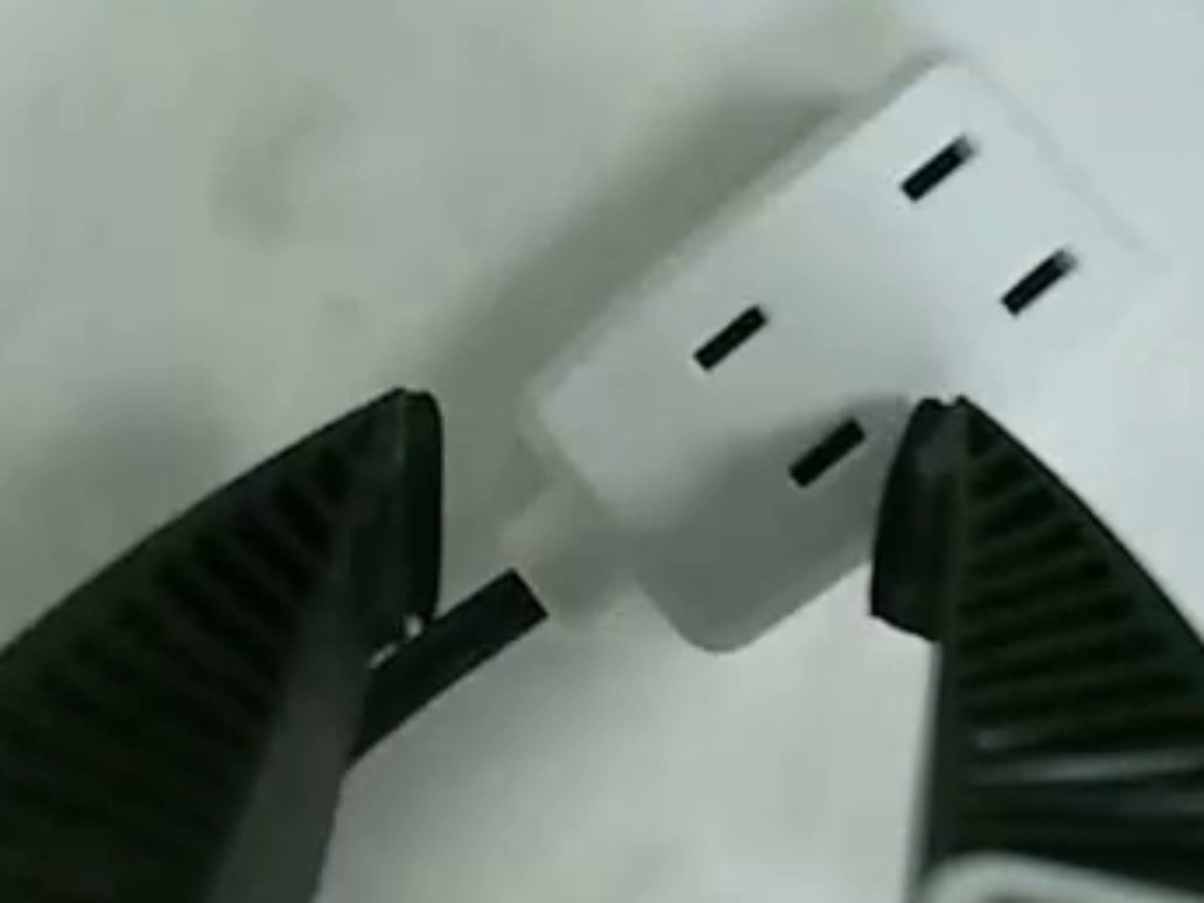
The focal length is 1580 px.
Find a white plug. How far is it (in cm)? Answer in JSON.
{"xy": [918, 257], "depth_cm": 15.6}
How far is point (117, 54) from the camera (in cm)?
18.3
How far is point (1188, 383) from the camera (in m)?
0.17
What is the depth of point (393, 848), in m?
0.16
